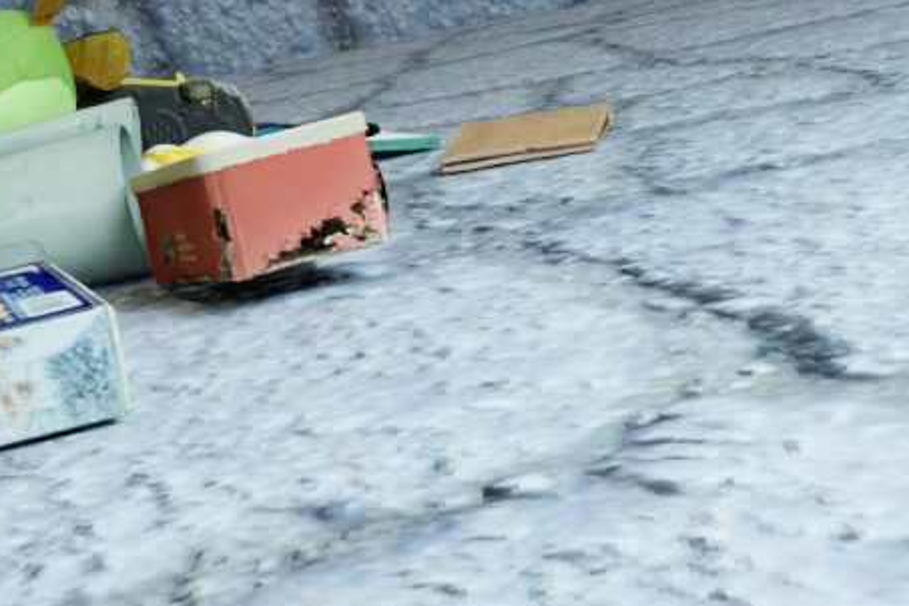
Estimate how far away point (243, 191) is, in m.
0.857
